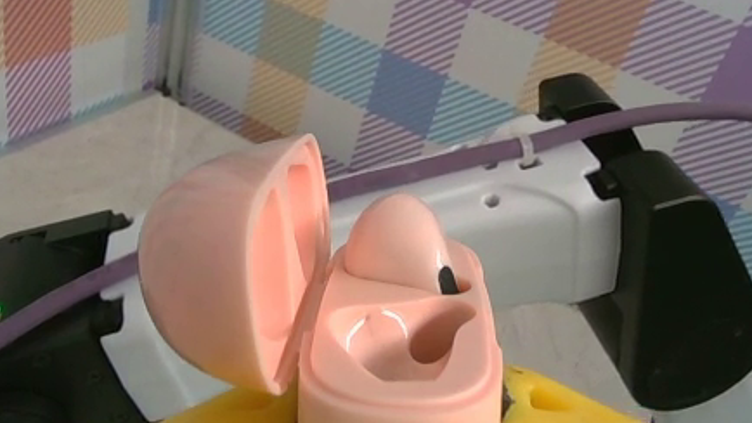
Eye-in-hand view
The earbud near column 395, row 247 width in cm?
1.2 cm.
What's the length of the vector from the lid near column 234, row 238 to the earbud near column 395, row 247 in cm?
2.4 cm.
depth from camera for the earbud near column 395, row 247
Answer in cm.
8.4 cm.
